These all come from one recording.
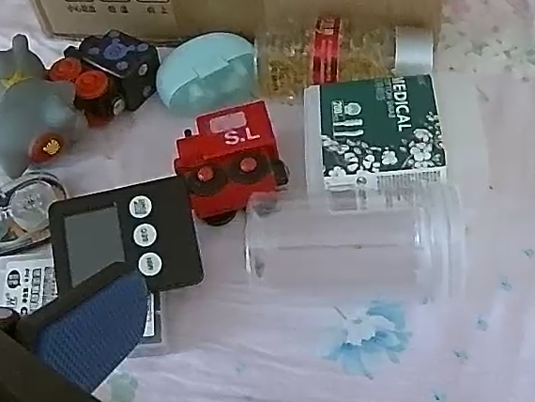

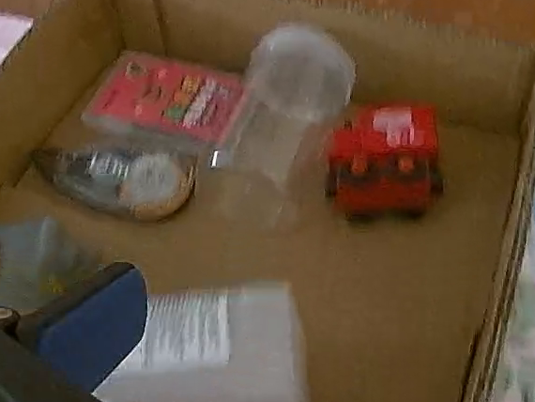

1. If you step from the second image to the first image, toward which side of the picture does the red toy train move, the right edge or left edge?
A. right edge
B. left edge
B. left edge
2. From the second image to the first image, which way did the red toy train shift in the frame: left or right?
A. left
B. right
A. left
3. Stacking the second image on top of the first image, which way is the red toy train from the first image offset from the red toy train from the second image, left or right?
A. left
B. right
A. left
